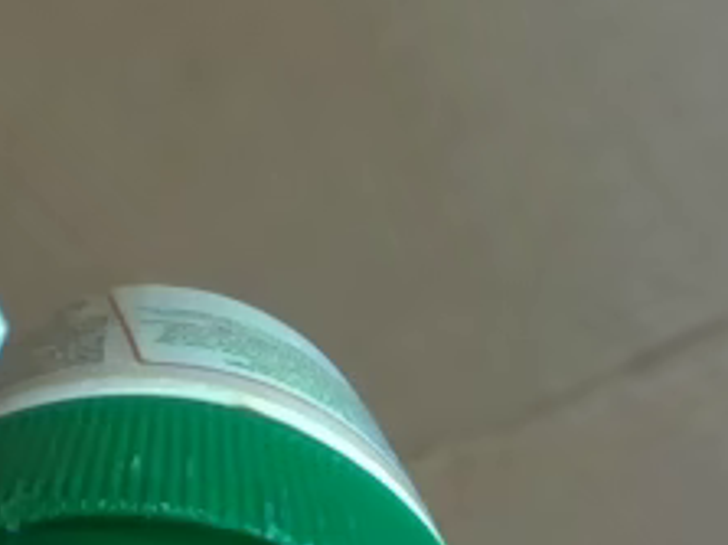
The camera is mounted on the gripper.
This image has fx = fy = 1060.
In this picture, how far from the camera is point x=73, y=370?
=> 88 mm
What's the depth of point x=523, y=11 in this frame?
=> 251 mm
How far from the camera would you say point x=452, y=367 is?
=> 253 mm
